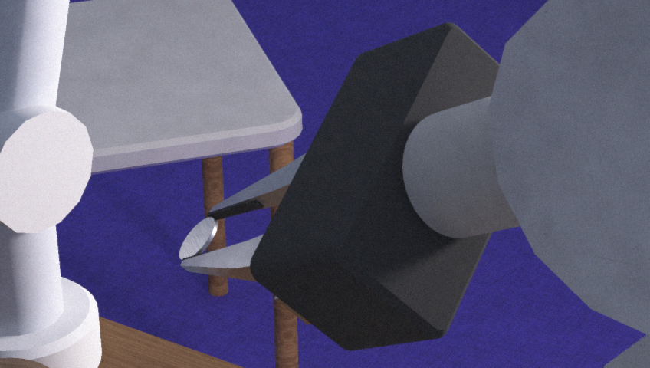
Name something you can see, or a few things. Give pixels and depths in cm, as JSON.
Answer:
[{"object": "coin", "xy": [198, 238], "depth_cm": 80.3}]

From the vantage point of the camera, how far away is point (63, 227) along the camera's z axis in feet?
8.777

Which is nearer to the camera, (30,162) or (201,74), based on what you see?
(30,162)

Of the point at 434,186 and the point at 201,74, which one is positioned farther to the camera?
the point at 201,74

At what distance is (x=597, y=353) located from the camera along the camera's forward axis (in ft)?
7.762

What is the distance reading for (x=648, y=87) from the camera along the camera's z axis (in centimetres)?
49.3

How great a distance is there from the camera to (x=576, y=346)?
2379 mm

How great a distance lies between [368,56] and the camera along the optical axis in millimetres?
709

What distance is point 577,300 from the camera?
2480 mm

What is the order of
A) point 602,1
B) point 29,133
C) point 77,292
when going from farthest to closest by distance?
point 77,292 > point 29,133 > point 602,1

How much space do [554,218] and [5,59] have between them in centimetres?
39.1

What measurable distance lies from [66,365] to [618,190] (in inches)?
18.31

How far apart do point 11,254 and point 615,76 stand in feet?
1.517

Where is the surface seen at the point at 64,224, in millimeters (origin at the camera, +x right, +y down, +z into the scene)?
(-395, 61, 2683)

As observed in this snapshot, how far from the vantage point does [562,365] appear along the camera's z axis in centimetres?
234.2

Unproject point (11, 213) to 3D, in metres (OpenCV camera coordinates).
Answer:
(-0.153, 0.014, 0.861)

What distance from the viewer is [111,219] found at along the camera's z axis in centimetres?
269.4

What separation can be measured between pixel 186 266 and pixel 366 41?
2485mm
